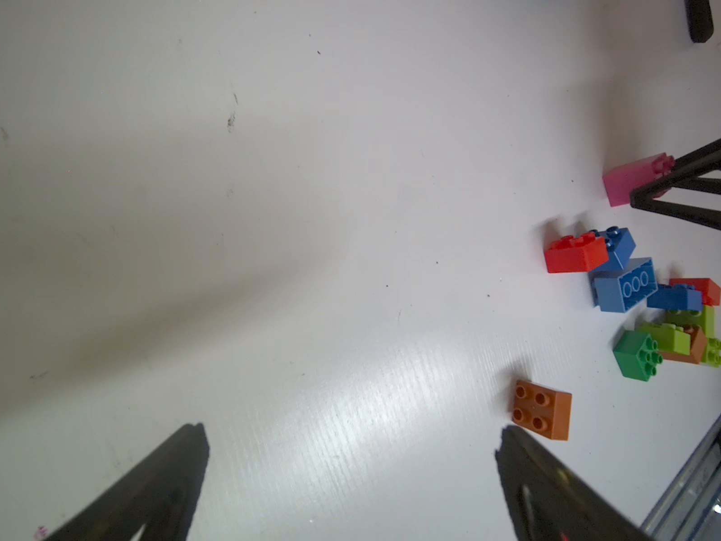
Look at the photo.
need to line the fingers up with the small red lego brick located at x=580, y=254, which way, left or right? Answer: right
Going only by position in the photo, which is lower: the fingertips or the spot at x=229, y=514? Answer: the spot at x=229, y=514
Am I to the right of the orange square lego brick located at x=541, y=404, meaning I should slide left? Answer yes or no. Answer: no
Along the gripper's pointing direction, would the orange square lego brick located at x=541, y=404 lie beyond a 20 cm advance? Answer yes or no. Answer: no
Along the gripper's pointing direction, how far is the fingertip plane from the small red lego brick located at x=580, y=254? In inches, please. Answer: approximately 6.1 in
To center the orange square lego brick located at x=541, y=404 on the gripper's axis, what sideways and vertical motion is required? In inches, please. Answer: 5.6 in right, 3.9 in down
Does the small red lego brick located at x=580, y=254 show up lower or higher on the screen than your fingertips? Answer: higher
